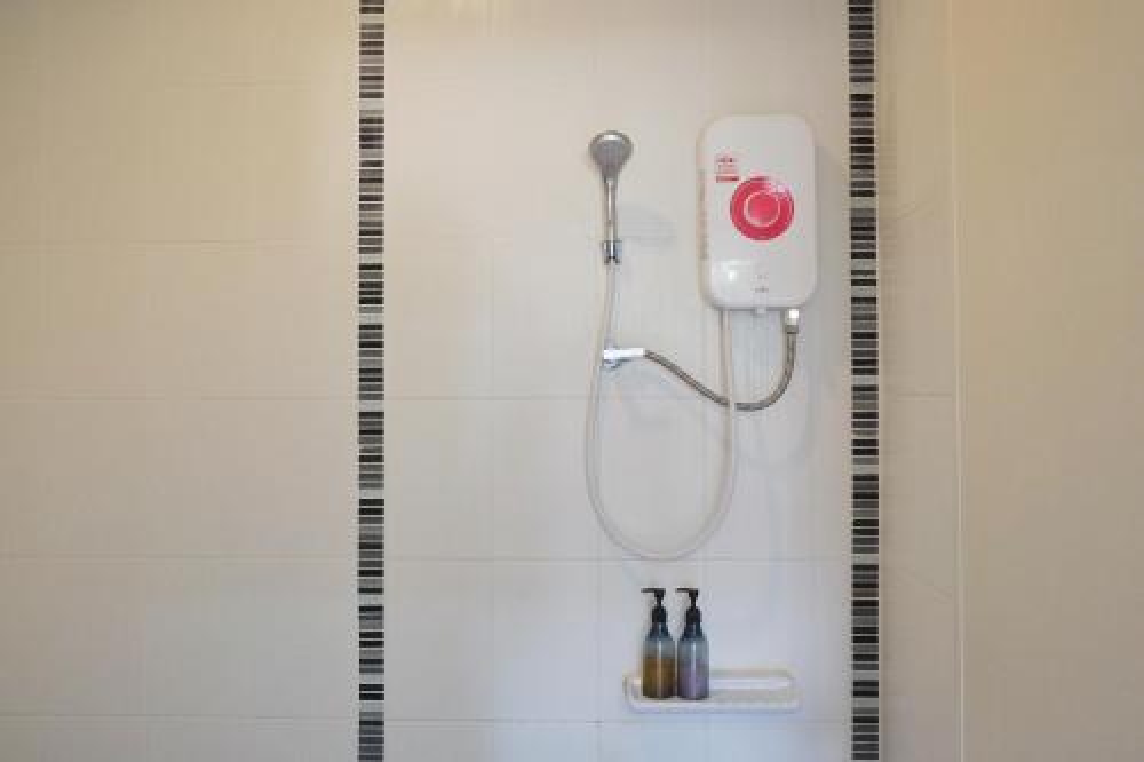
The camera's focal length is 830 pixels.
Does the point at (319, 159) sit beyond the 10 feet mark from the camera?
=> no
Checking: how far is the bottle pump dispenser at (657, 653) from the point at (509, 415)? Answer in feet.
=> 1.8
Verify: the bottle pump dispenser at (657, 653) has smaller depth from the camera than the point at (1117, 506).
=> no
Find the depth of the shower hose connector at (701, 387). Answer in feet.
=> 5.4
In the actual world, the shampoo bottle at (694, 653) is how far from the shower hose connector at (701, 387)? Answer in feet.
=> 1.7
So how far away from us is the shampoo bottle at (694, 653) in this picture? Answer in feet.
=> 5.2
depth of the point at (154, 88)
Answer in feet.
=> 5.6
